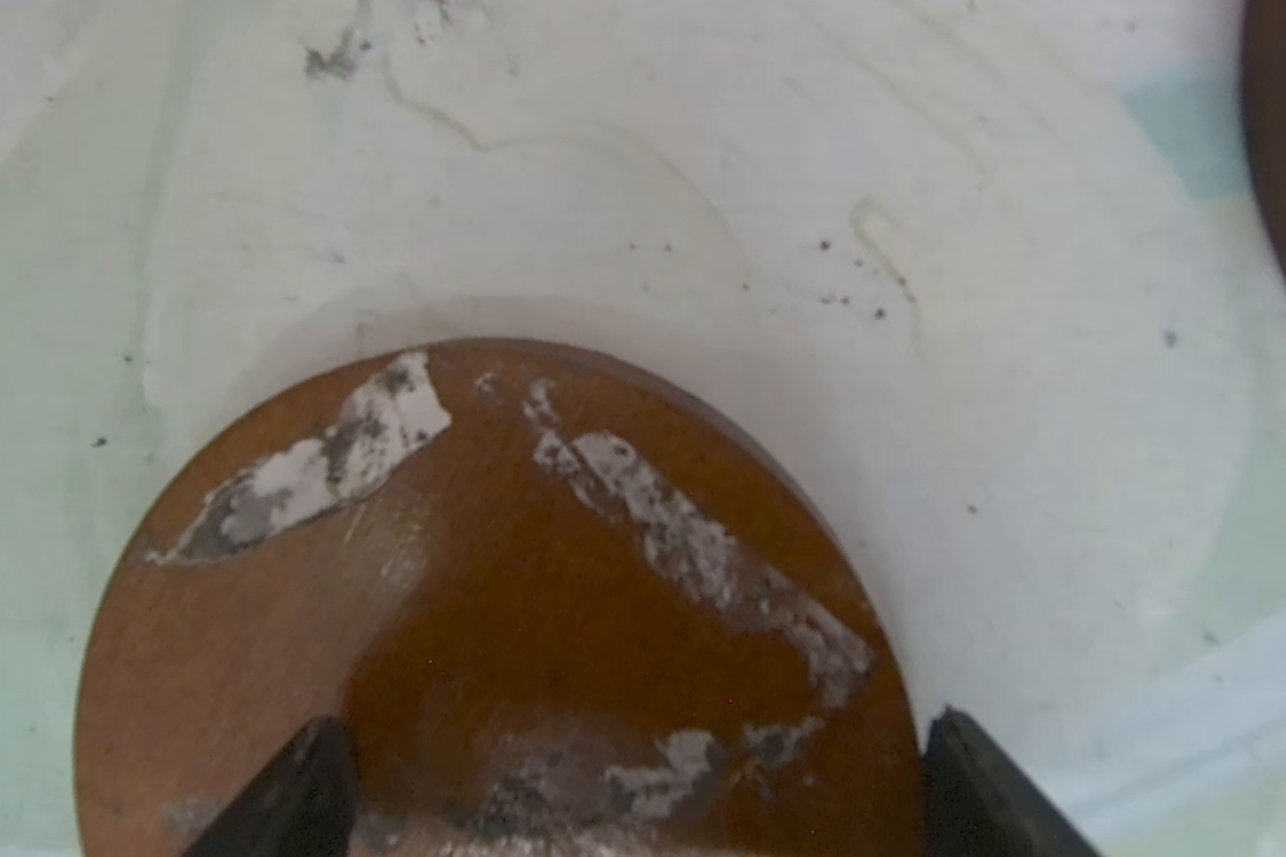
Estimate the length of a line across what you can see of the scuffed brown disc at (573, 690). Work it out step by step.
Real size ≈ 10.0 cm
Edge pixels: (81, 690), (903, 690)
Size in the image = 903 − 81 = 822 px
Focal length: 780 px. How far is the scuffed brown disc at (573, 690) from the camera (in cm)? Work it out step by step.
Distance from the camera = focal length × real size / size in the image = 780 × 10.0 / 822 = 9.5 cm
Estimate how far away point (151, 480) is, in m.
0.110
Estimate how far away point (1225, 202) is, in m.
0.094
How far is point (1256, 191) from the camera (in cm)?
9.3
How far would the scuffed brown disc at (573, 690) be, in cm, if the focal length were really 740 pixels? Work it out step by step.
Distance from the camera = focal length × real size / size in the image = 740 × 10.0 / 822 = 9.0 cm
